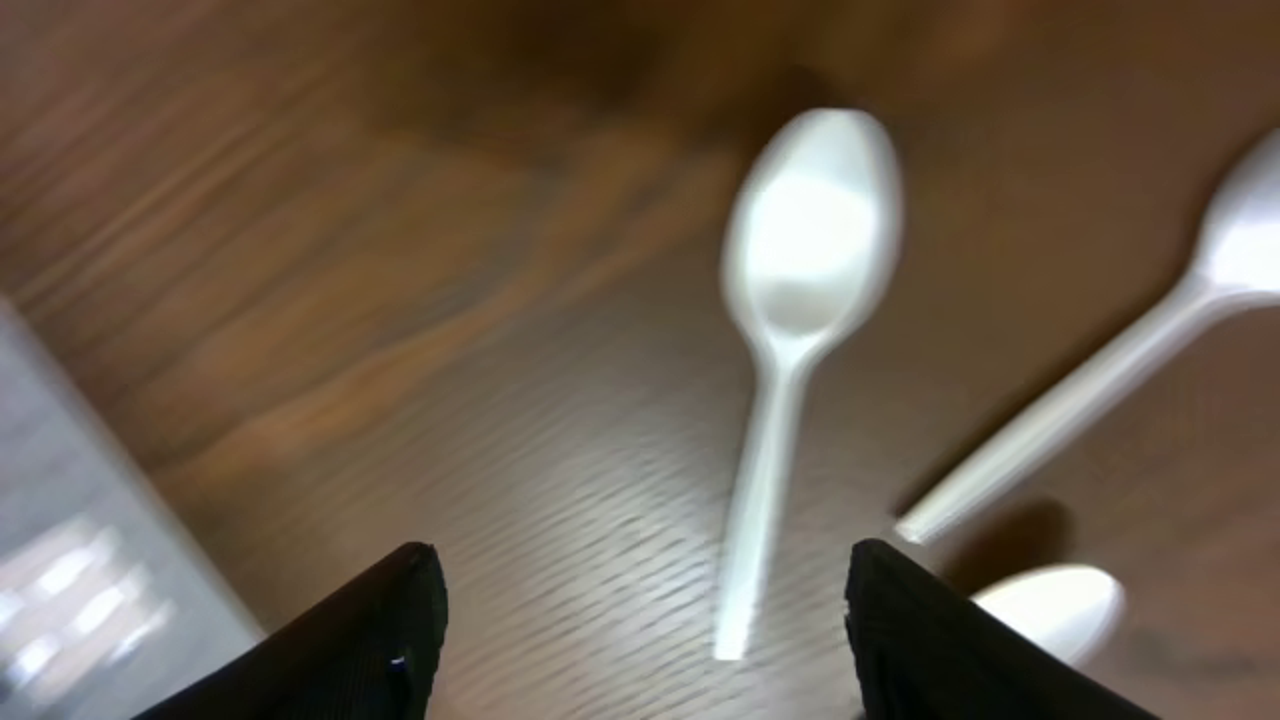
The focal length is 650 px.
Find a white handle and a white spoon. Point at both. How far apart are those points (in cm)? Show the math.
White handle: at (1117, 369), depth ≈ 18.2 cm
White spoon: at (811, 249), depth ≈ 17.3 cm
Difference in the image plane ≈ 9.5 cm
Depth difference = 18.2 − 17.3 = 0.9 cm
Total distance = √(difference in the image plane² + depth difference²) = √(9.5² + 0.9²) = 9.5 cm
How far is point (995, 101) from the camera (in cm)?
16.6
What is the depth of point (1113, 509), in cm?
19.2
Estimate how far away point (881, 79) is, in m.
0.166
